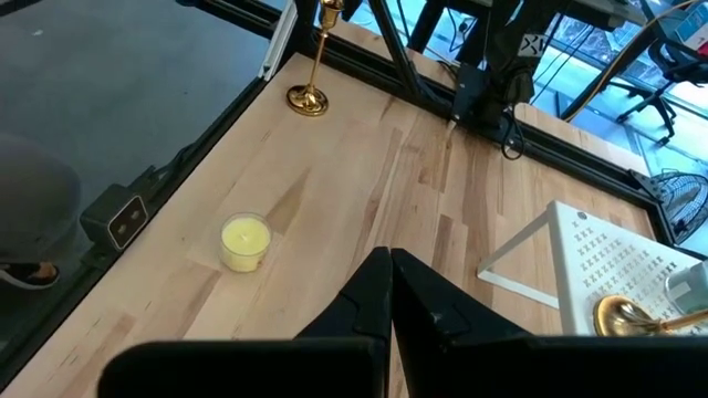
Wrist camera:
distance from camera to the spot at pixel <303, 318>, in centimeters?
36.9 centimeters or so.

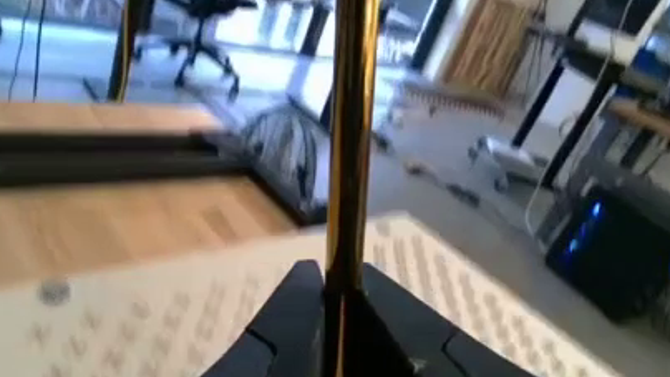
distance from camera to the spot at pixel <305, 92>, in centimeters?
385.8 centimeters or so.

